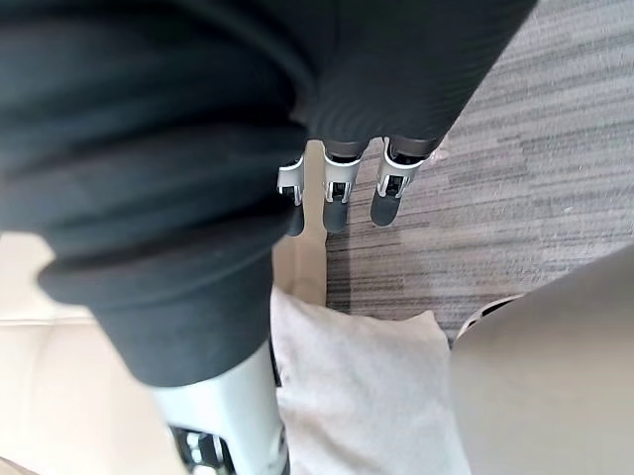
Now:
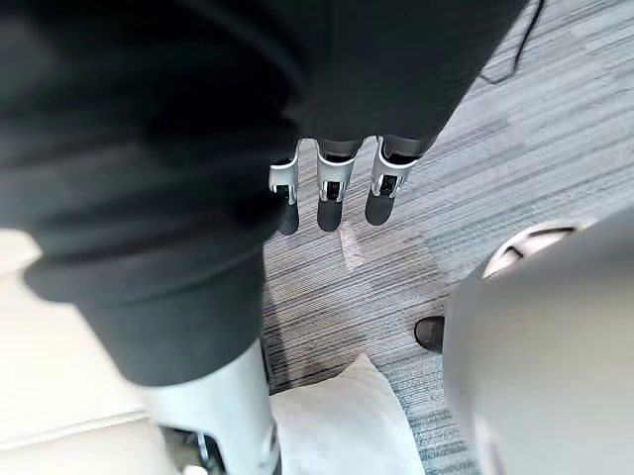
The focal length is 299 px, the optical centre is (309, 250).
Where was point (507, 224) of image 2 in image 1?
[620, 136]
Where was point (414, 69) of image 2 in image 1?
on the gripper
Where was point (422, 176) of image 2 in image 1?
[541, 76]
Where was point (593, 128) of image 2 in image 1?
out of view
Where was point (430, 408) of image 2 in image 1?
[473, 288]
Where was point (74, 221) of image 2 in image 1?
on the gripper
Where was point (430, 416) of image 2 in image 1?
[471, 294]
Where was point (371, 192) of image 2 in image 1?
on the gripper
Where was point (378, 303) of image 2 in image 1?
[452, 193]
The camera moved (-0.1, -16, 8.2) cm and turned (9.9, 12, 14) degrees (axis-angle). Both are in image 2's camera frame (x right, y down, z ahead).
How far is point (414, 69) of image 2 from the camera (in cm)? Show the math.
In image 1: it moves with the camera, so can't triangulate
Depth by eye ≈ 6.1 cm
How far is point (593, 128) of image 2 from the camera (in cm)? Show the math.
In image 1: out of view, so can't triangulate
Depth by eye ≈ 55.7 cm
